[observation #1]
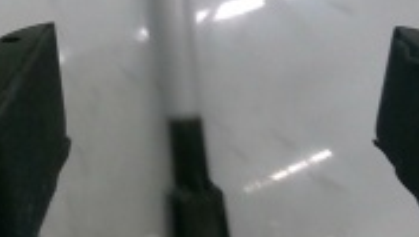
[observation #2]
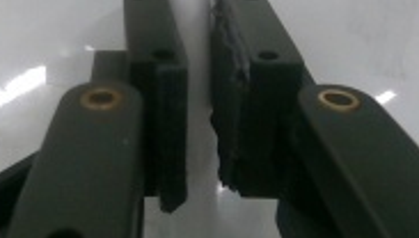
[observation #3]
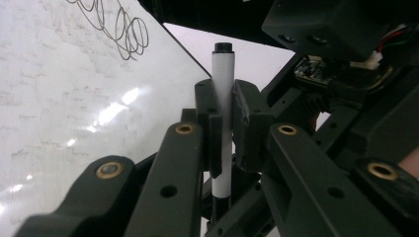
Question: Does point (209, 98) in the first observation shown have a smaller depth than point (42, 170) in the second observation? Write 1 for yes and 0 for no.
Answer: 0

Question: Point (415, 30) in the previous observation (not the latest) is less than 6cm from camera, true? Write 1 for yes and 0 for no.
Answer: 0

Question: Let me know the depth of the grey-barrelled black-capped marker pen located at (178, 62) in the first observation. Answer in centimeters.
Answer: 14.9cm.

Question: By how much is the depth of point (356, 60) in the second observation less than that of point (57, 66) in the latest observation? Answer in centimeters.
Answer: 6.1cm.

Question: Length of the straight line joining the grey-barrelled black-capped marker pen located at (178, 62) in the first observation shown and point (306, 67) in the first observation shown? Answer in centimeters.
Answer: 4.1cm.

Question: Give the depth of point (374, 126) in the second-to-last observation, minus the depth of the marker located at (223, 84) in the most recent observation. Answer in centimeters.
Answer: -3.0cm.

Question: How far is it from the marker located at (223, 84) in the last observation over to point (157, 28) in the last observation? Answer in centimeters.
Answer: 17.9cm.

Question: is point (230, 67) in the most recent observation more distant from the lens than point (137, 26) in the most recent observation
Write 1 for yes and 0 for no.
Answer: 0

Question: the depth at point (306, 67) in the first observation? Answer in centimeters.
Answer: 16.2cm.

